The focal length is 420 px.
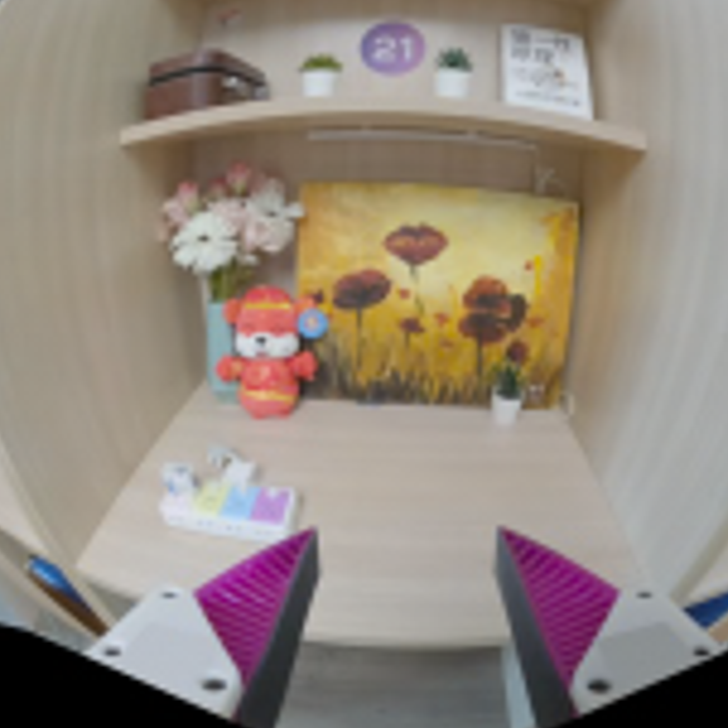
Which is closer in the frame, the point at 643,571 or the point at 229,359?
the point at 643,571

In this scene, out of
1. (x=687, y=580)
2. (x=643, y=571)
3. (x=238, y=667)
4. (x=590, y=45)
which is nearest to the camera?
(x=238, y=667)

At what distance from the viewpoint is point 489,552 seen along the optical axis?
18.62 inches

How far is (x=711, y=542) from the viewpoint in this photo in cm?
28.0

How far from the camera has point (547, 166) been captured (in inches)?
25.38

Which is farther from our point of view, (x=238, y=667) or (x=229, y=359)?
(x=229, y=359)

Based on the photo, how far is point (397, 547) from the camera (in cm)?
49.2

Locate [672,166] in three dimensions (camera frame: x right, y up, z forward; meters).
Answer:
(0.352, 0.236, 0.350)

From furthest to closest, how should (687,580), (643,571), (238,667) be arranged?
(643,571)
(687,580)
(238,667)

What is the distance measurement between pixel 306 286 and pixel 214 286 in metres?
0.16

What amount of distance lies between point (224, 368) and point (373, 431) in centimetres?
28.4

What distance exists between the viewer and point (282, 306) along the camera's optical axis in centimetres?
70.4

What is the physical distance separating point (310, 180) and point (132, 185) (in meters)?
0.31

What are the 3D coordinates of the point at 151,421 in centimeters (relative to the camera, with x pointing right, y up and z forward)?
(-37.6, -9.9, 67.2)

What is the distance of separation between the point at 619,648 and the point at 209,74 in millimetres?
659

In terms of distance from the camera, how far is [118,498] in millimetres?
549

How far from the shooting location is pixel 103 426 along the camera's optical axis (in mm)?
534

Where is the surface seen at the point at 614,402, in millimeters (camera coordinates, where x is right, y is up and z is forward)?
(363, -56, 537)

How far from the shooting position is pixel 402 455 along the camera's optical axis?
0.65 metres

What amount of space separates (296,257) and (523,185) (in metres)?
0.43

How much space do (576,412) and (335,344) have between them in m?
0.45

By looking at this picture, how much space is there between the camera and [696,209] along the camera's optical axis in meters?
0.32

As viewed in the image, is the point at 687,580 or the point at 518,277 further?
the point at 518,277
